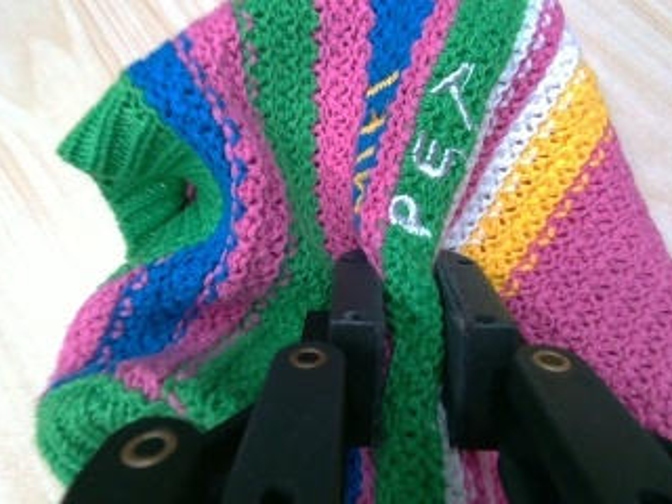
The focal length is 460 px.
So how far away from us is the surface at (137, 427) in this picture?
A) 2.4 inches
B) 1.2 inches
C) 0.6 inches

A) 2.4 inches

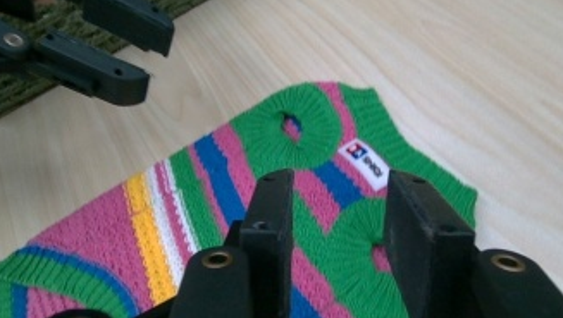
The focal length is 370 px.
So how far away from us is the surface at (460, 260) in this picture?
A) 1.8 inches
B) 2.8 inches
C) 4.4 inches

B) 2.8 inches

